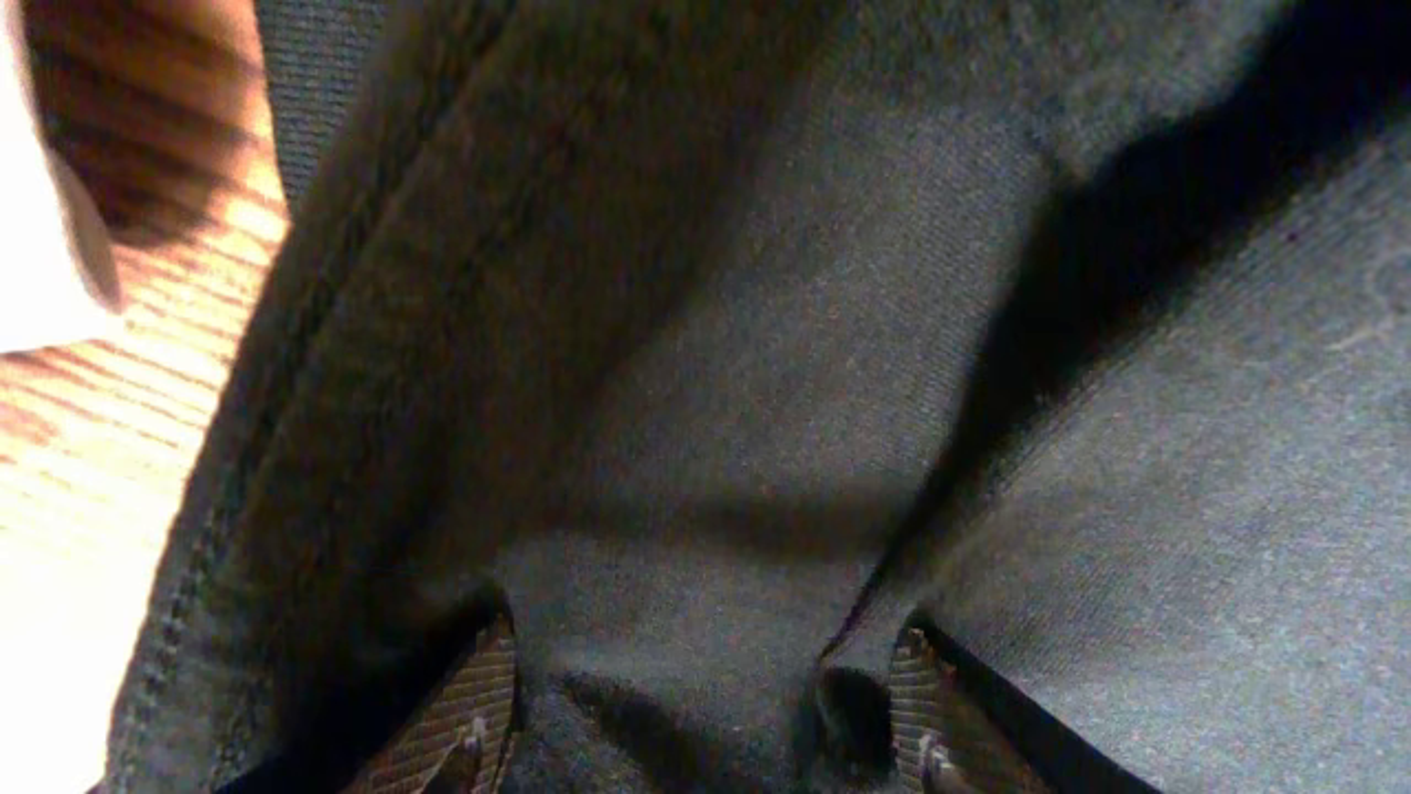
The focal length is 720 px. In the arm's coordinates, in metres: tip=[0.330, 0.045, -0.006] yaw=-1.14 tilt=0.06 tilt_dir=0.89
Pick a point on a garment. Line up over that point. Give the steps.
Garment: pixel (821, 323)
Going straight down, the gripper lands at: (701, 632)
Offset right in the image ~ 0.014 m
Offset up in the image ~ 0.044 m
Image right, in the arm's axes = (cos(yaw), sin(yaw)) = (cos(-1.14), sin(-1.14)) = (0.418, -0.909)
Image up, in the arm's axes = (-sin(yaw), cos(yaw)) = (0.909, 0.418)
Move = offset right * image right + offset up * image up = 0.014 * (0.418, -0.909) + 0.044 * (0.909, 0.418) = (0.046, 0.006) m
New position = tip + move = (0.330, 0.045) + (0.046, 0.006) = (0.376, 0.051) m
Distance to move = sqrt(0.046**2 + 0.006**2) = 0.046 m
Lined up before moving (within 0.02 m)? 0.046 >= 0.02, so no
